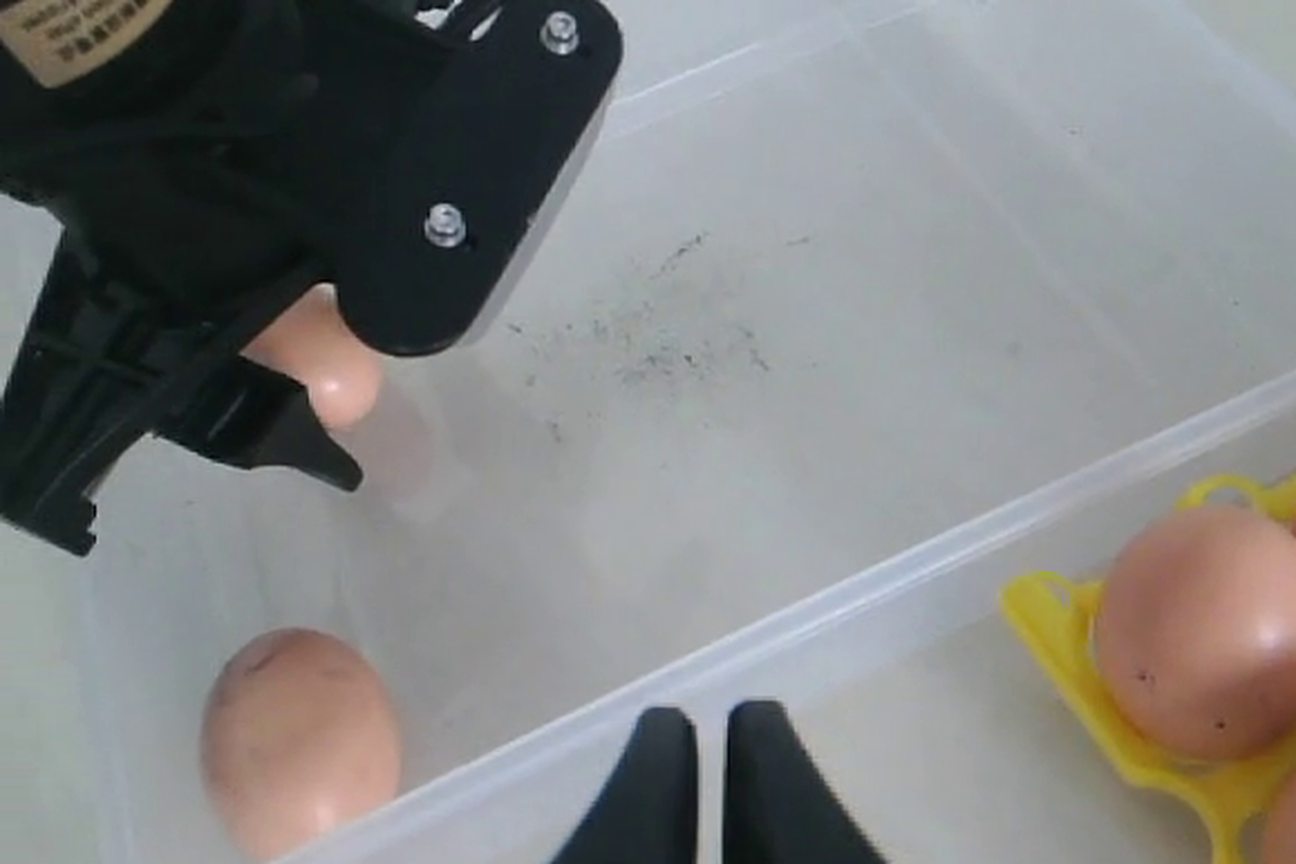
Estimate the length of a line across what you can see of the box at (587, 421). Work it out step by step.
True size ≈ 42.1 cm
Edge pixels: (85, 682), (1259, 72)
Apparent size = √((1259 − 85)² + (682 − 72)²) = 1323 px
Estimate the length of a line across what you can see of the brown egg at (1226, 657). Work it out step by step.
True size ≈ 4.6 cm
Edge pixels: (1159, 523), (1268, 741)
Apparent size = √((1268 − 1159)² + (741 − 523)²) = 244 px
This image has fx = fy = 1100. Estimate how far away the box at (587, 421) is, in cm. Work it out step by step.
Depth = focal length × true size ÷ apparent size = 1100 × 42.1 ÷ 1323 = 35.0 cm
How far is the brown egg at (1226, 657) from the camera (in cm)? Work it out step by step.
Depth = focal length × true size ÷ apparent size = 1100 × 4.6 ÷ 244 = 20.7 cm
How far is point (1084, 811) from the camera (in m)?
0.26
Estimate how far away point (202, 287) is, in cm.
19.1
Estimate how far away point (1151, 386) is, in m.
0.32
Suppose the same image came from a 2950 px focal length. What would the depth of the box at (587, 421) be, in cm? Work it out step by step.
Depth = focal length × true size ÷ apparent size = 2950 × 42.1 ÷ 1323 = 93.9 cm
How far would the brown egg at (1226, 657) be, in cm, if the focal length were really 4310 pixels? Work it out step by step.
Depth = focal length × true size ÷ apparent size = 4310 × 4.6 ÷ 244 = 81.3 cm
